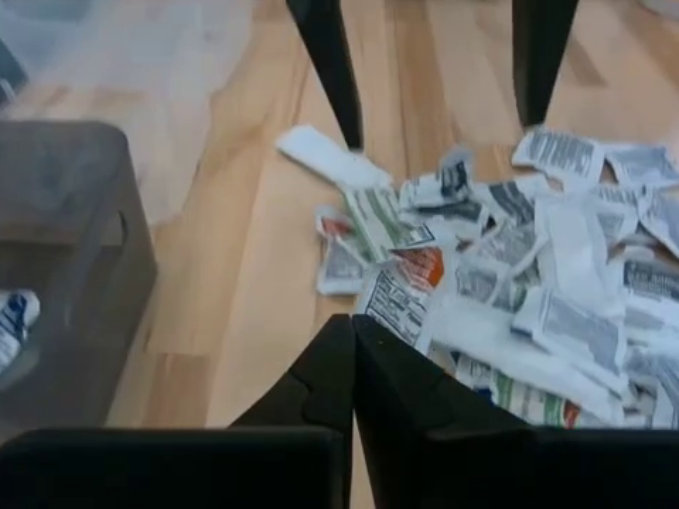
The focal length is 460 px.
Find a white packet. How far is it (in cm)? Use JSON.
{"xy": [565, 154], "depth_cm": 31.1}
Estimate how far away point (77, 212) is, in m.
0.255
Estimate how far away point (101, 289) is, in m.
0.188
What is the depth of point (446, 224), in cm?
26.8
